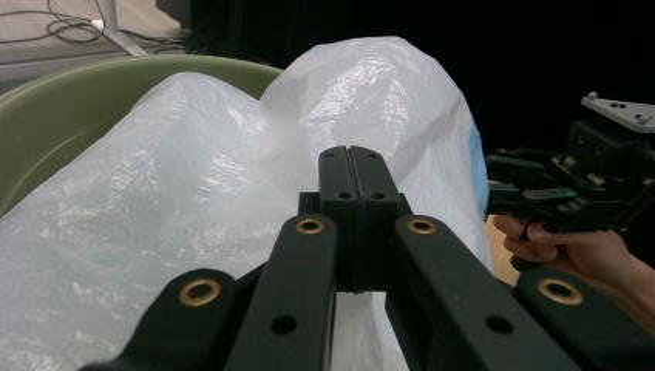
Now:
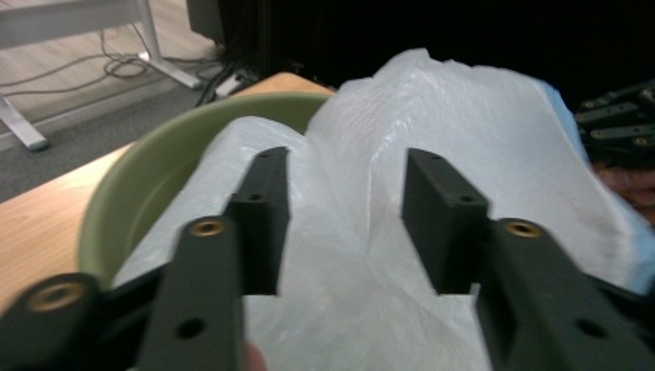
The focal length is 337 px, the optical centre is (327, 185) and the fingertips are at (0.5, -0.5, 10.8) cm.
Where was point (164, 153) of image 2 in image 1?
[88, 101]
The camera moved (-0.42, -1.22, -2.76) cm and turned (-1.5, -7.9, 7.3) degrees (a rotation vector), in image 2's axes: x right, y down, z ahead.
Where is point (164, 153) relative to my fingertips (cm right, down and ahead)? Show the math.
In image 1: (88, 101)
Lens distortion: small
Corrected for the turn = (88, 101) rotated by (1.5, 7.9, -7.3) degrees = (143, 125)
Parallax in y = 125 - 153 = -28 px
Pixels from centre = 125 - 185 = -60 px
Depth = (focal length * move down - pixels from centre * move ahead) / parallax = (337 * (-1.22) - (-60) * (-2.76)) / (-28) = (-411.14 - 165.6) / (-28) = -576.74 / (-28) = 20.6 cm
Right of the camera = (x - centre x) * depth / focal length = (164 - 327) * 20.6 / 337 = -10.0 cm
Down from the camera = (y - centre y) * depth / focal length = (153 - 185) * 20.6 / 337 = -2.0 cm
Offset = (right, down, depth) - fingertips = (-10.0, -2.0, 20.6) - (0.5, -0.5, 10.8) = (-10.5, -1.5, 9.8) cm
Between the fingers? no
